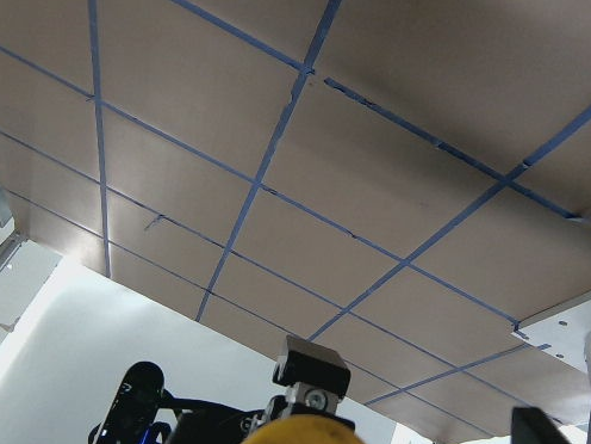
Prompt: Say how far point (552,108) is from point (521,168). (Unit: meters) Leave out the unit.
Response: 0.087

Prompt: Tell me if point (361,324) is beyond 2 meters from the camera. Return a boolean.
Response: False

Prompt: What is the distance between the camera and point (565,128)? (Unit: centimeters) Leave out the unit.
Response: 49.6

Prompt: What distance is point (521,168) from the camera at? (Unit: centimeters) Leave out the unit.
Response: 55.7

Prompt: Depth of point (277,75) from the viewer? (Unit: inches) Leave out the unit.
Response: 23.2

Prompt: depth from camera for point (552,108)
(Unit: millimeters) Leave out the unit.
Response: 484

